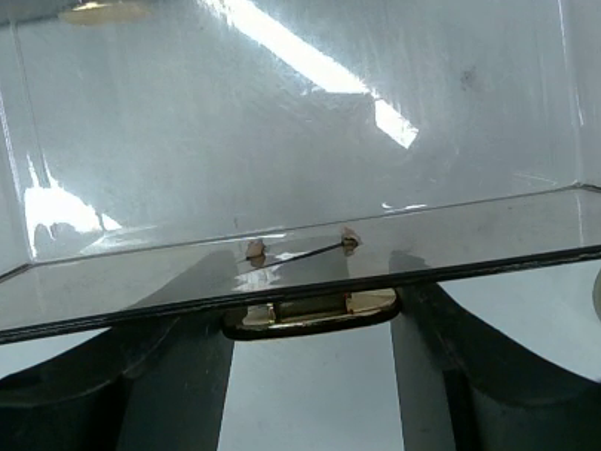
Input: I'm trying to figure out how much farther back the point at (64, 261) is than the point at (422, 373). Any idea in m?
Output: 0.233
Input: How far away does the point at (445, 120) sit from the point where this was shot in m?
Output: 0.318
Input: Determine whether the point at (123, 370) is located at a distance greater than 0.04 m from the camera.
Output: Yes
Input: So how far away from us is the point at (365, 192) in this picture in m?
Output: 0.323
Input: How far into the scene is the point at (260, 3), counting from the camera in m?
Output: 0.310
